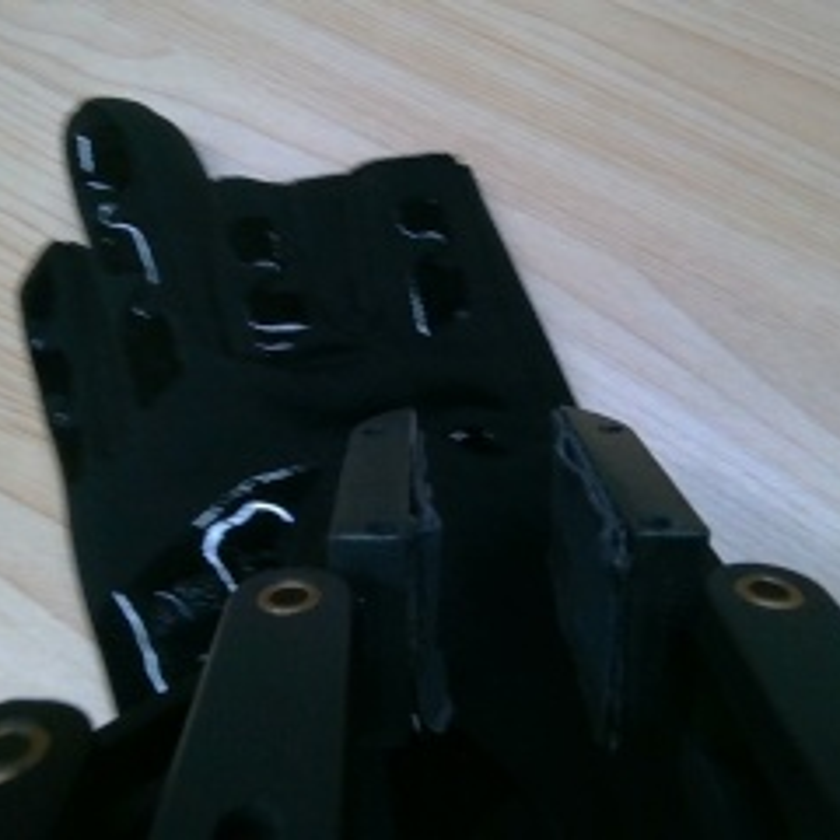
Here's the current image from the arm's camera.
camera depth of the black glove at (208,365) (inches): 5.5
